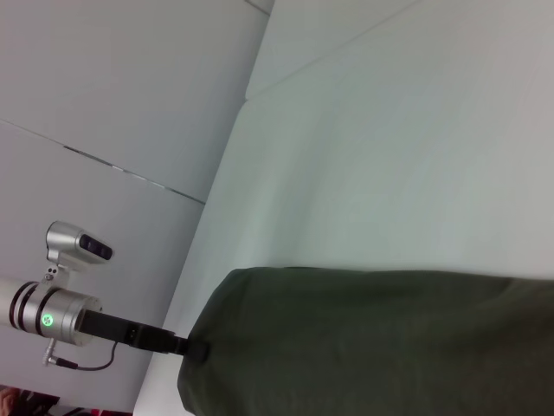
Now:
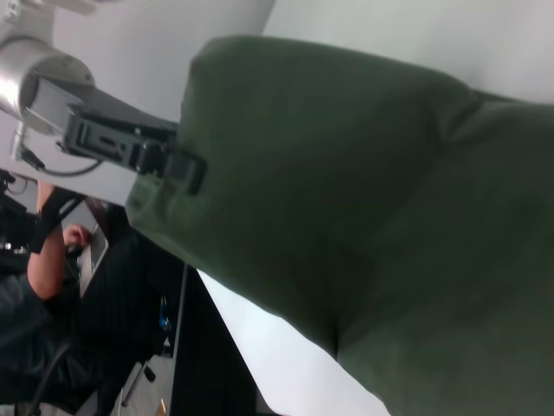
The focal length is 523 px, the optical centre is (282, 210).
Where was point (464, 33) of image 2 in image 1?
[312, 229]
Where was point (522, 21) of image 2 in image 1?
[338, 219]
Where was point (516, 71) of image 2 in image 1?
[338, 248]
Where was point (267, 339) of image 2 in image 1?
out of view
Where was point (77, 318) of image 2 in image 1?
out of view
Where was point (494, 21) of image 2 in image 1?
[326, 220]
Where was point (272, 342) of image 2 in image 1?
out of view
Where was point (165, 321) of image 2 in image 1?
out of view
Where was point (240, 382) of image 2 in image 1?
out of view
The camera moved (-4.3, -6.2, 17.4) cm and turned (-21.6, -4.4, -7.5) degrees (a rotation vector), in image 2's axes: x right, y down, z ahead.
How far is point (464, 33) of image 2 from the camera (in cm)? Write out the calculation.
In image 1: (312, 229)
Lens distortion: small
With the camera's turn undone = (312, 229) rotated by (21.6, 4.4, 7.5) degrees = (367, 31)
Shift in x = 367 − 464 = -97 px
Pixels from centre = 367 − 282 = 85 px
Depth = (focal length × move right − pixels from centre × move ahead) / shift = (523 × (-4.3) − 85 × 17.4) / (-97) = (-2248.9 − 1479) / (-97) = -3727.9 / (-97) = 38.4 cm
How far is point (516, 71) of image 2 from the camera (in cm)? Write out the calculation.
In image 1: (338, 248)
Lens distortion: small
With the camera's turn undone = (338, 248) rotated by (21.6, 4.4, 7.5) degrees = (390, 56)
Shift in x = 390 − 516 = -126 px
Pixels from centre = 390 − 282 = 108 px
Depth = (focal length × move right − pixels from centre × move ahead) / shift = (523 × (-4.3) − 108 × 17.4) / (-126) = (-2248.9 − 1879.2) / (-126) = -4128.1 / (-126) = 32.8 cm
